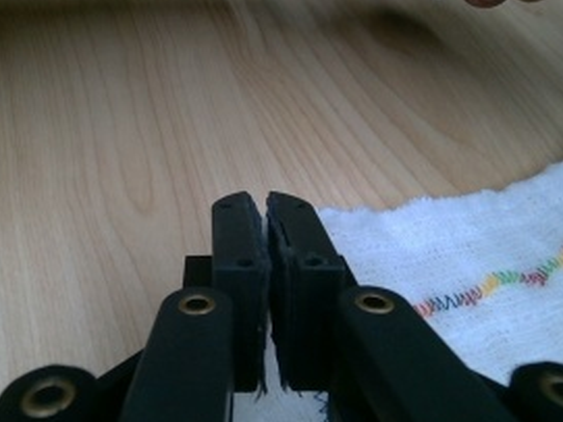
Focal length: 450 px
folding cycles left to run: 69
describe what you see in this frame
A black gripper with its jaws together is over a light wood-grain surface, with a white cloth with multicolored zigzag stitching at the right.
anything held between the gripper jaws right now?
Nothing visible, jaws look closed
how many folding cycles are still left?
There are 69 folding cycles left.
Depth to the surface at (275, 215), please. In meters, please. Round it. Digits only.
0.10
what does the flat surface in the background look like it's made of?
It looks like wood or a wood-grain laminate.
